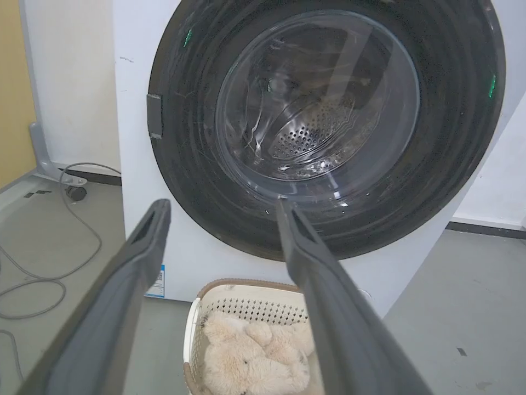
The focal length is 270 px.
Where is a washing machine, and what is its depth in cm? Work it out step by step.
Position in the image: (330, 105)
Opposite edges: (121, 158), (485, 158)
Span in the image = 485 − 121 = 364 px
True span ≈ 55.9 cm
Distance = focal length × true span ÷ span in the image = 270 × 55.9 ÷ 364 = 41.5 cm
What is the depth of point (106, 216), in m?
0.935
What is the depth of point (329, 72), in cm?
40.3
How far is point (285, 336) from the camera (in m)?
0.501
